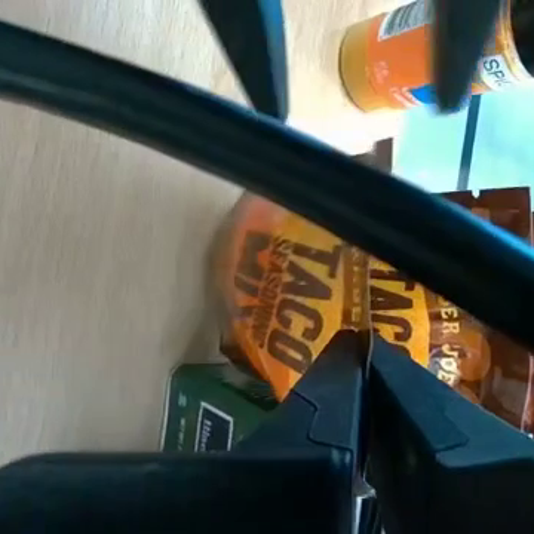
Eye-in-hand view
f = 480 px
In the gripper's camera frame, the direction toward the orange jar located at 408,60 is up.
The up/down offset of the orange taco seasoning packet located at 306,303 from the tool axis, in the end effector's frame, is 5 millimetres up.
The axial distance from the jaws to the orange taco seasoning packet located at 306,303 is 15 millimetres.
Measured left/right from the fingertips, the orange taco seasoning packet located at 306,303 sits 13 millimetres to the left.
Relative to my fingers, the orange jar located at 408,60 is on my right.
